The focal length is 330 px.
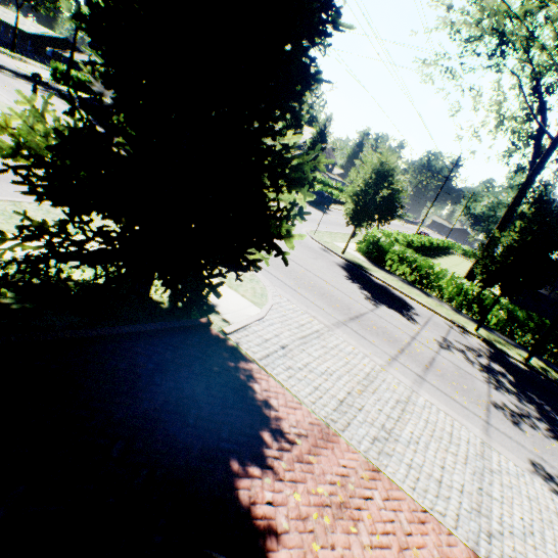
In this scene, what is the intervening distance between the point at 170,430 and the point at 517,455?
8.04 metres

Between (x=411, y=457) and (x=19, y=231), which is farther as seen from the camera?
(x=411, y=457)

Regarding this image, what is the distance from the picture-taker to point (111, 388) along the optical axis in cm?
443

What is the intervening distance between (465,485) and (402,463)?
1289 millimetres

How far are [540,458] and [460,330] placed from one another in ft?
24.6

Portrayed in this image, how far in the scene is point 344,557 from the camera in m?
3.85

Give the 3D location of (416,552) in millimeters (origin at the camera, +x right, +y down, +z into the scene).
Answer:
(1811, 3559, 4405)

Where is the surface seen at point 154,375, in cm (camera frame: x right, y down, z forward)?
(-183, 142, 506)

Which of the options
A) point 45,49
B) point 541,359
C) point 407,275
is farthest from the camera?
point 45,49

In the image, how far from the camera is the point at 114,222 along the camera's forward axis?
20.5ft

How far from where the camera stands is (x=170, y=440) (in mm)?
4137

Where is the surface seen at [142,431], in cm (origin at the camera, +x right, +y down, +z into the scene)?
(-160, 179, 407)

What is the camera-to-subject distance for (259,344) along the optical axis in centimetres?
749

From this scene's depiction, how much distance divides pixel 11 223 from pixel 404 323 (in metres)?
12.6

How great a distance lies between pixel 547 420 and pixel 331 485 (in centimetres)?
942

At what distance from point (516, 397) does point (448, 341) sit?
9.46 ft

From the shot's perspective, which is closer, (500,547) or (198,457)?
(198,457)

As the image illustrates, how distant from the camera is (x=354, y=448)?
585cm

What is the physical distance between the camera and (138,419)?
165 inches

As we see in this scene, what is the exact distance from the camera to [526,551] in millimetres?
5275

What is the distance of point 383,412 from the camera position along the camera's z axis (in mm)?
7015

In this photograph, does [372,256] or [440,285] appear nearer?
[440,285]

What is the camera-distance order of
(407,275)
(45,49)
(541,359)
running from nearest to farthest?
(541,359)
(407,275)
(45,49)
